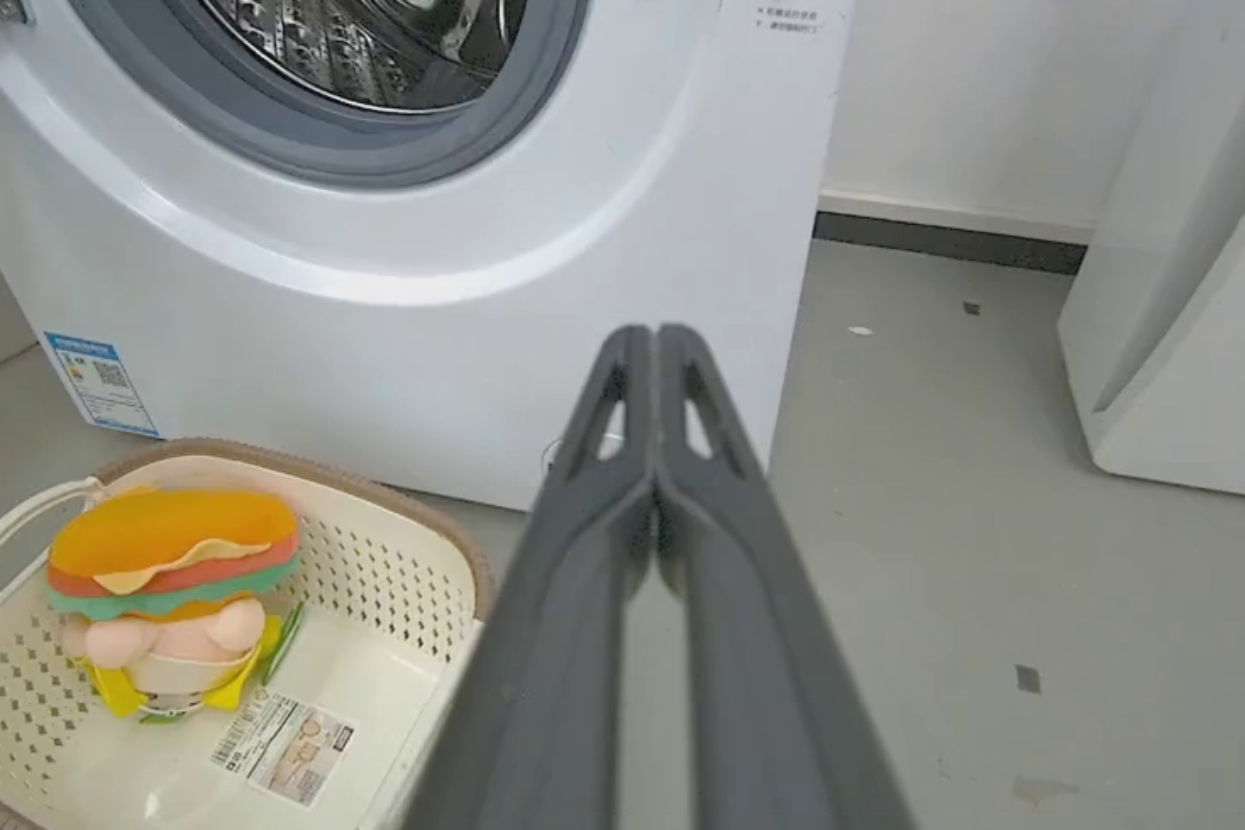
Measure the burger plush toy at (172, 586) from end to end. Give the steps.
Physical size ≈ 15.0 cm
Endpoints: (172, 492), (172, 715)
Apparent size = 715 − 492 = 223 px
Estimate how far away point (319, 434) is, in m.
0.677
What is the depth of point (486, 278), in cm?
54.6
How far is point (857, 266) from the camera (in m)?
1.016
